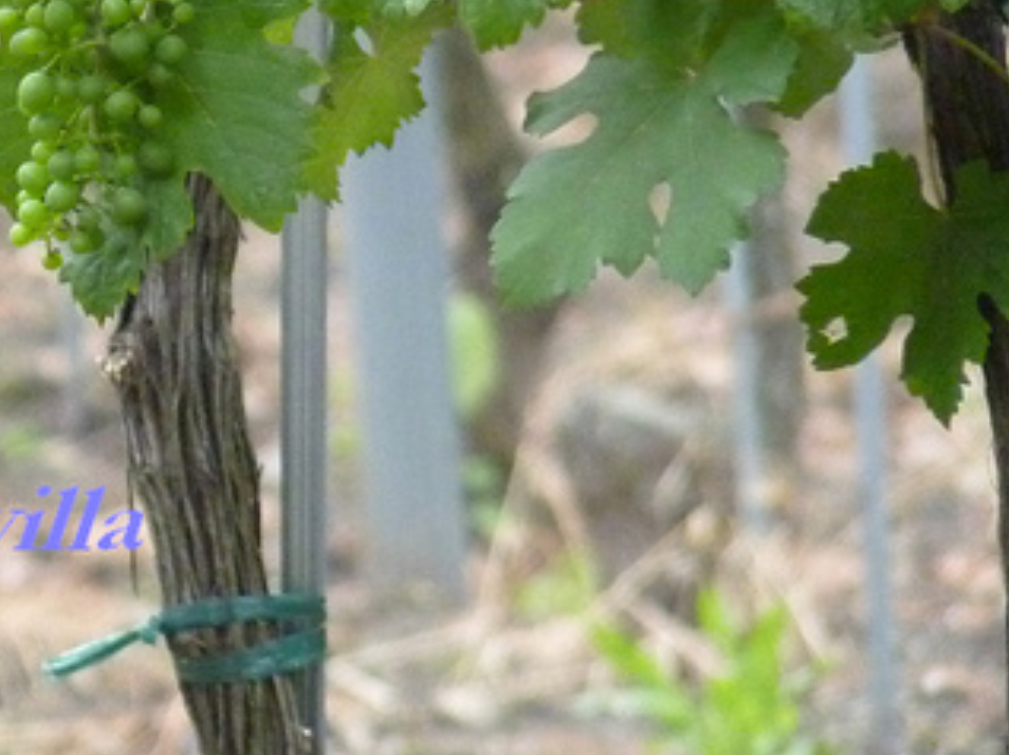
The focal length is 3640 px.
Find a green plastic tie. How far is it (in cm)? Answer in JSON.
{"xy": [220, 617], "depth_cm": 122.0}
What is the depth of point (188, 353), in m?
1.22
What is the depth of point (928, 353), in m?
1.14
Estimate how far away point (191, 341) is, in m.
1.22
